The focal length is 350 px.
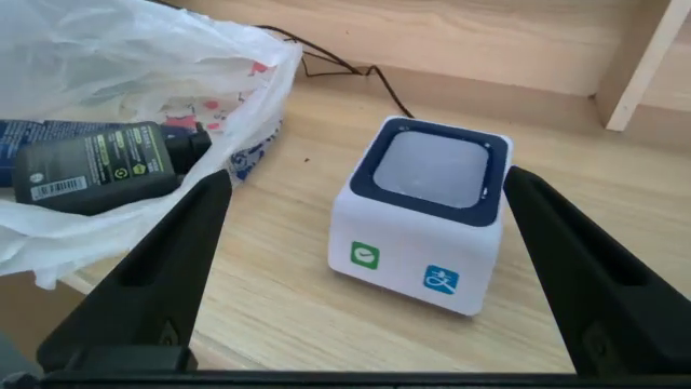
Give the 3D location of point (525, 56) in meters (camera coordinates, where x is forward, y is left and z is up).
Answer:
(0.500, -0.255, 0.202)

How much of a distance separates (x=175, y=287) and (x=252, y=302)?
0.155 meters

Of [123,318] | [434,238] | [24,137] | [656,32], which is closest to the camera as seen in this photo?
[123,318]

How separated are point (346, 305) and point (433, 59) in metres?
0.458

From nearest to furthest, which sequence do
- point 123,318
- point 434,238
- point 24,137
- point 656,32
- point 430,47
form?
point 123,318
point 434,238
point 24,137
point 656,32
point 430,47

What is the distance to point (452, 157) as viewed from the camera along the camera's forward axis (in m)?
0.240

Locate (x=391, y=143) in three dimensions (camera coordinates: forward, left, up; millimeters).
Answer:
(253, -33, 40)

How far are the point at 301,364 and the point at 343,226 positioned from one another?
0.264 feet

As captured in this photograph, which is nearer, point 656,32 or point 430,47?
point 656,32

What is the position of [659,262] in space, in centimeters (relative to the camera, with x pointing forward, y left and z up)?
(26.0, -23.0, -4.6)

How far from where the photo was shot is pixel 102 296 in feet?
0.231

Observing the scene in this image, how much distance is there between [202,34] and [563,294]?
0.441 meters

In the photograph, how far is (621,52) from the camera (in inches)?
16.99

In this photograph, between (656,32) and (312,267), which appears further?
(656,32)

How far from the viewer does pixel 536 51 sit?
490 millimetres

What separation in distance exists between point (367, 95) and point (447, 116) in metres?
0.115

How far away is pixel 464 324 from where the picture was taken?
0.214 m

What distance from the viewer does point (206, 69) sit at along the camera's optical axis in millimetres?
438

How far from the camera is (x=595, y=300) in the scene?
7.7 cm

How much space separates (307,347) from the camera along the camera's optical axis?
0.202 metres

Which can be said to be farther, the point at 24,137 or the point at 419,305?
the point at 24,137

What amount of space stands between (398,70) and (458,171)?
39.1 cm

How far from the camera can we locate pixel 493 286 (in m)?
0.237
